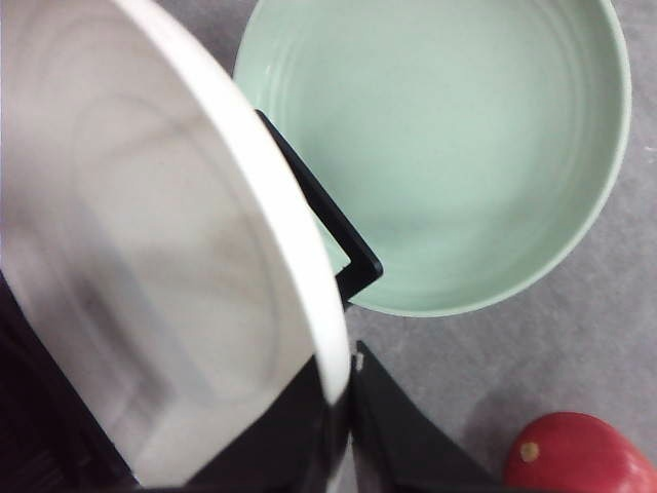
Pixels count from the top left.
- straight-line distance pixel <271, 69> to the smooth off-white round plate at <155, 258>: 16.0 cm
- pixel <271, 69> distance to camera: 27.3 cm
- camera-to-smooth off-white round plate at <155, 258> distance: 15.6 cm
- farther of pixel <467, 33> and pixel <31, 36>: pixel <467, 33>
